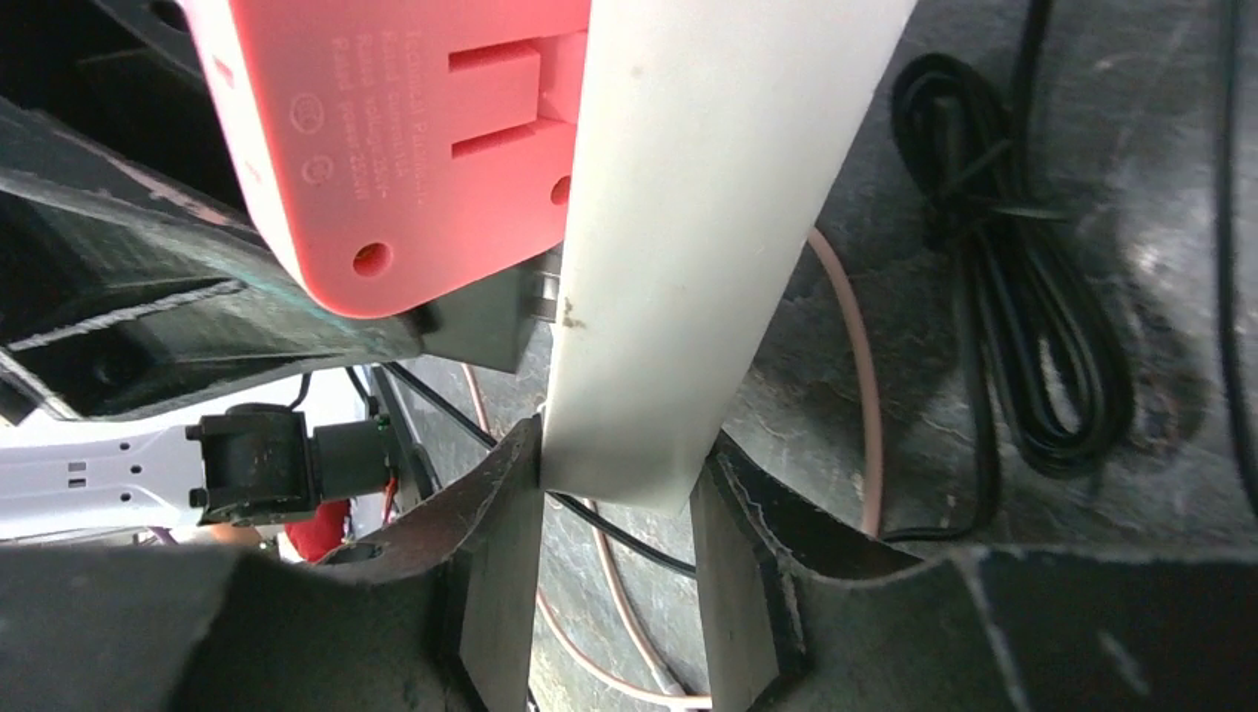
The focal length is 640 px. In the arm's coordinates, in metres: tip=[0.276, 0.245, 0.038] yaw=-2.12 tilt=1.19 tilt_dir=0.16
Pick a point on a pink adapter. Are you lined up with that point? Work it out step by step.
Pink adapter: pixel (395, 103)
Spot straight below the gripper: (727, 415)
Offset right in the image: about 0.040 m (measured parallel to the ground, though from here the point appears left of the landing spot)
Offset up in the image: about 0.056 m
Image right, in the arm's axes = (cos(yaw), sin(yaw)) = (cos(-2.12), sin(-2.12)) = (-0.522, -0.853)
Image up, in the arm's axes = (-sin(yaw), cos(yaw)) = (0.853, -0.522)
Move = offset right * image right + offset up * image up = 0.040 * (-0.522, -0.853) + 0.056 * (0.853, -0.522) = (0.027, -0.063) m
Goal = tip + move = (0.276, 0.245) + (0.027, -0.063) = (0.303, 0.182) m
Distance to move = sqrt(0.027^2 + (-0.063)^2) = 0.069 m
Lined up (within 0.02 m)? 0.069 >= 0.02, so no
